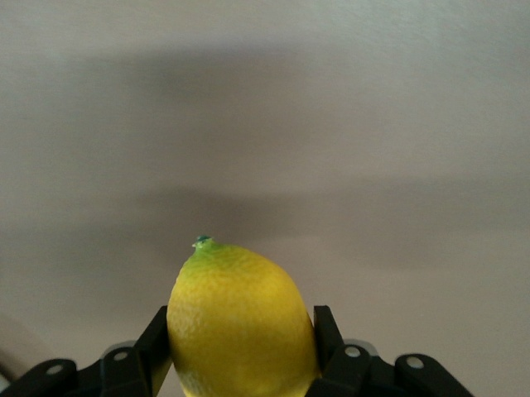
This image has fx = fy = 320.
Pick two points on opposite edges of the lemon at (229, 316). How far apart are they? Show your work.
Real span: about 5.7 cm
Edges: (167, 316), (308, 316)
Apparent span = 308 - 167 = 141 px
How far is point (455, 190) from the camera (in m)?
0.240
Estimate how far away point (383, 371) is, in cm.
10.7
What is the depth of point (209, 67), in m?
0.212
